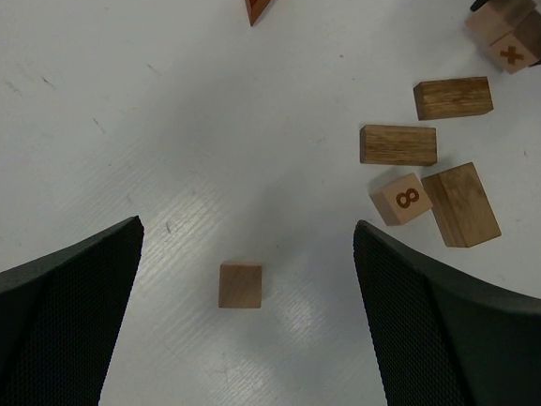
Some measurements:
Query: Is the tan cube at pixel [402, 200] skinnier than 70 mm? Write 1 for yes and 0 for no.
Result: 1
Query: Which direction must the tan cube at pixel [402, 200] be moved, horizontally, to be centred in the photograph?
Result: left
